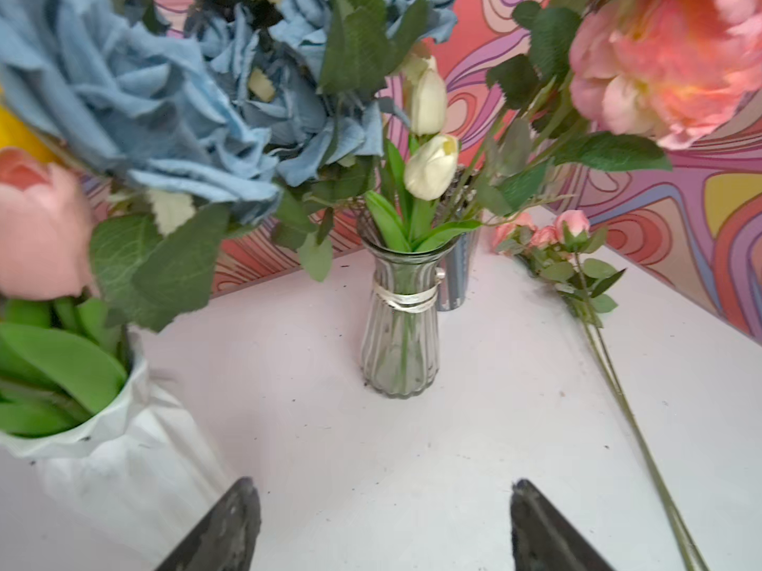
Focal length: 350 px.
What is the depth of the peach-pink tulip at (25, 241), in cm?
10.2
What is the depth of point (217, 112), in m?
0.10
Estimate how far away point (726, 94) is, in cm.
14.4
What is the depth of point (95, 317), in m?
0.14
